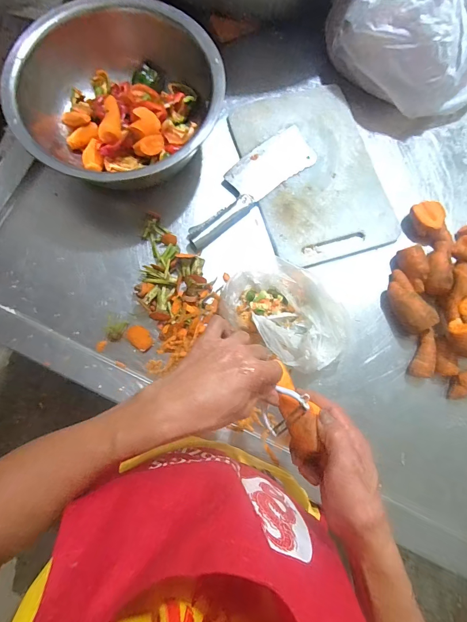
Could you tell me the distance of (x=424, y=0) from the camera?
0.520 metres

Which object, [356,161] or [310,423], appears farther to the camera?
[356,161]

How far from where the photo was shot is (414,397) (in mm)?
556

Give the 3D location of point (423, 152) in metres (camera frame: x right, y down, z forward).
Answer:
(0.373, -0.311, 0.646)

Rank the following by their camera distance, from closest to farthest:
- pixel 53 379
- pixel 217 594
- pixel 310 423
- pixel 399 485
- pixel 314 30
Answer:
pixel 217 594
pixel 310 423
pixel 399 485
pixel 314 30
pixel 53 379

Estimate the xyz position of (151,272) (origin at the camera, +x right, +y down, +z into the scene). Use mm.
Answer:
(-142, -67, 559)

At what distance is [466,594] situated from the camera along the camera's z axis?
1217 millimetres

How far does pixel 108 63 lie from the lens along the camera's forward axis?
620mm

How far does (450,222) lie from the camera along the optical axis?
0.624 metres

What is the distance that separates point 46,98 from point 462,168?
31.33 inches

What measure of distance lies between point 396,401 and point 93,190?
25.82 inches

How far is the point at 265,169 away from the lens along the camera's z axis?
0.608m

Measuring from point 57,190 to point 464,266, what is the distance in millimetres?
741

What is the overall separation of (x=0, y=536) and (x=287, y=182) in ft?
2.014

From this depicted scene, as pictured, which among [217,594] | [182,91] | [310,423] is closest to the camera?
[217,594]

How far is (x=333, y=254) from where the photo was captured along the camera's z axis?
594 mm

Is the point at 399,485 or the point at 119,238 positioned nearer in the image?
the point at 399,485

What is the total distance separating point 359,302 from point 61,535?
20.70 inches

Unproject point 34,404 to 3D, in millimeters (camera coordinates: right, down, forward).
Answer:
(-787, 368, 1265)

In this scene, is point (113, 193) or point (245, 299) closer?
point (245, 299)

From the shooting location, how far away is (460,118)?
2.189ft

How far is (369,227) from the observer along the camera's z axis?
599 mm

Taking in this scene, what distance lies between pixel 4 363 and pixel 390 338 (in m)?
1.325
